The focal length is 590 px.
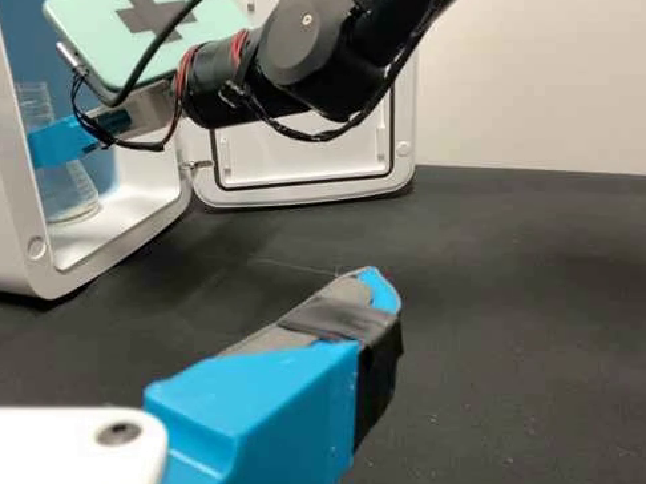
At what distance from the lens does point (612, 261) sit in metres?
0.483

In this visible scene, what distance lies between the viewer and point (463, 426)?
0.312 metres

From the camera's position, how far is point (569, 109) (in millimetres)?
732

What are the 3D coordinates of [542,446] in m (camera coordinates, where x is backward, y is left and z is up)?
(-0.299, -0.105, -0.098)

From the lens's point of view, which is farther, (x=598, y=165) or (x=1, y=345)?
(x=598, y=165)

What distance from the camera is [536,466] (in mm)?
287

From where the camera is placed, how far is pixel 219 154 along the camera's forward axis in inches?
24.92

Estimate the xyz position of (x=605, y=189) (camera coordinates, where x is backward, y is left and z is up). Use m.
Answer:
(-0.638, -0.290, 0.055)

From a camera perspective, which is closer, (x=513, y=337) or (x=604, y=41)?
(x=513, y=337)

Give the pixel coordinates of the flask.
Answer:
[37, 112]

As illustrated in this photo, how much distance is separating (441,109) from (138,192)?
407 mm

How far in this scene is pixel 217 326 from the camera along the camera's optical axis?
0.407 metres

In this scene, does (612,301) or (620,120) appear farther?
(620,120)

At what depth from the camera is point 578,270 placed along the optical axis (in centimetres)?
47.1

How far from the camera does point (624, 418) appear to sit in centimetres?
31.6

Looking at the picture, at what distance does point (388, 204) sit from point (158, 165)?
243 mm

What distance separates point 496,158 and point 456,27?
0.173 meters

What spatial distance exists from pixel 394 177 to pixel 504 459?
0.406 m
